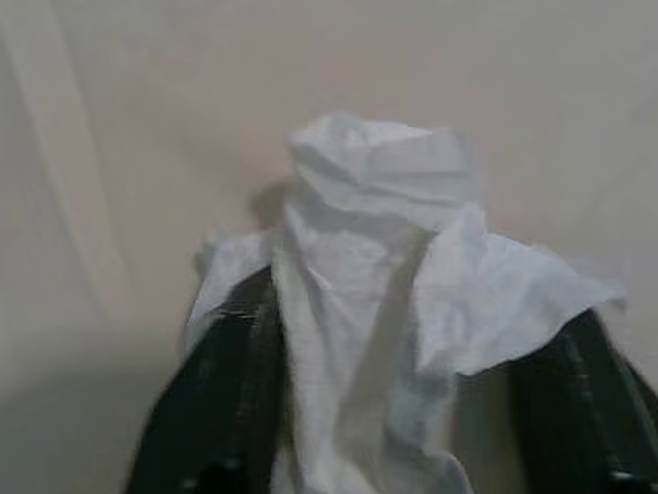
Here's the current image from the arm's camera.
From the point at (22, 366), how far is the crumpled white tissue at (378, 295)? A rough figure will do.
6 cm
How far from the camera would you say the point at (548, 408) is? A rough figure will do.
8 cm
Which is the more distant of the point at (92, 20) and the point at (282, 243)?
the point at (92, 20)
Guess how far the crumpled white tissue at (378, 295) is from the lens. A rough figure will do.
9 cm
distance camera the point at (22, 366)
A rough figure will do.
11 cm
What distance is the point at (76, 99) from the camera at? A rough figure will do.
14 cm
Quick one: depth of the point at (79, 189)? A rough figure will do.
13 cm
